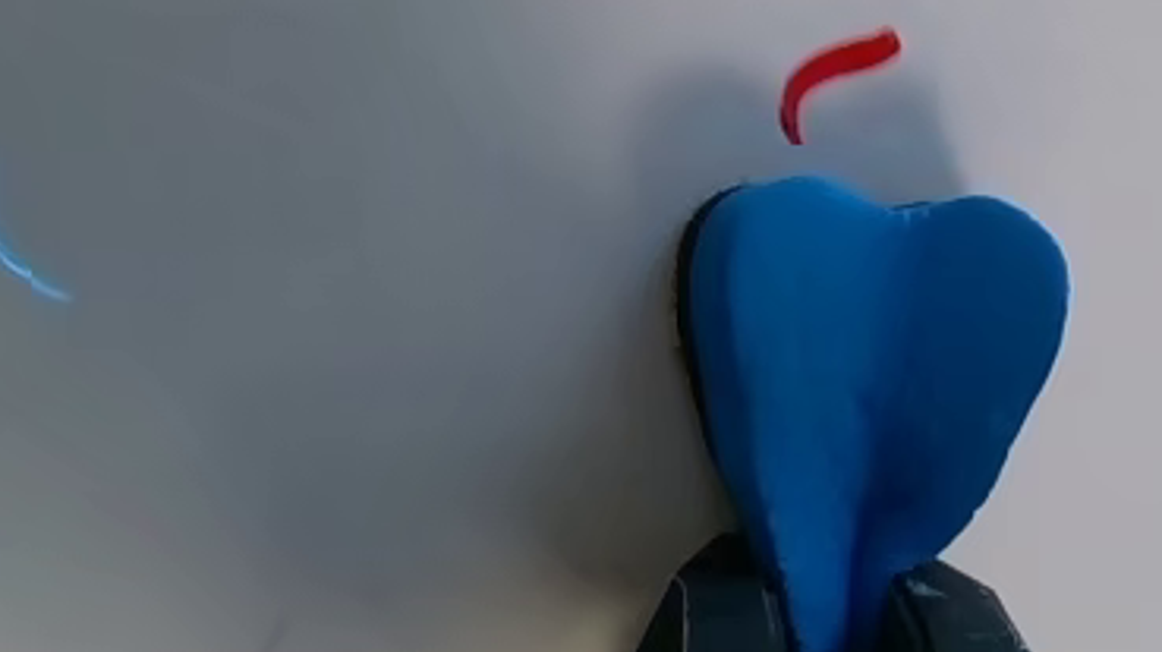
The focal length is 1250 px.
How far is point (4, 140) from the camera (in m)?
0.10
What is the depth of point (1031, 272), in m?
0.12
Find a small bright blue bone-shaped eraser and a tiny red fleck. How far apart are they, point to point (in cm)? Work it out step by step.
Small bright blue bone-shaped eraser: pixel (873, 341), depth ≈ 11.5 cm
Tiny red fleck: pixel (845, 58), depth ≈ 13.2 cm
Gap across the image ≈ 3.3 cm
Depth gap = 13.2 - 11.5 = 1.7 cm
Distance = √(gap across the image² + depth gap²) = √(3.3² + 1.7²) = 3.7 cm
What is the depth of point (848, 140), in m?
0.14
